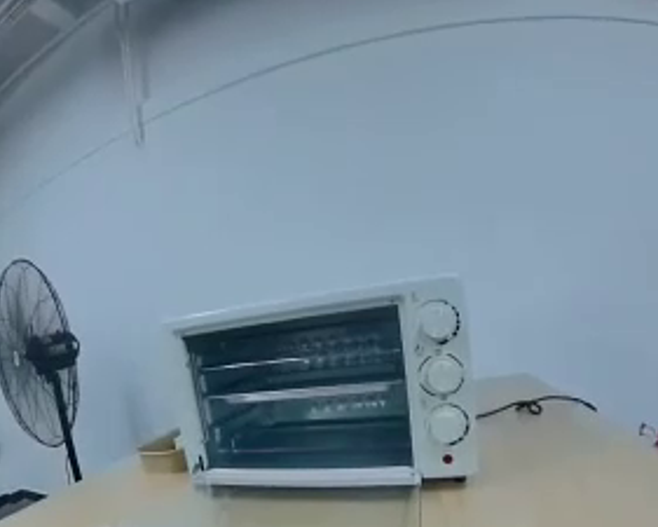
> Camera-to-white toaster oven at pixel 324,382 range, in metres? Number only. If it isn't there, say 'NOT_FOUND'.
0.46
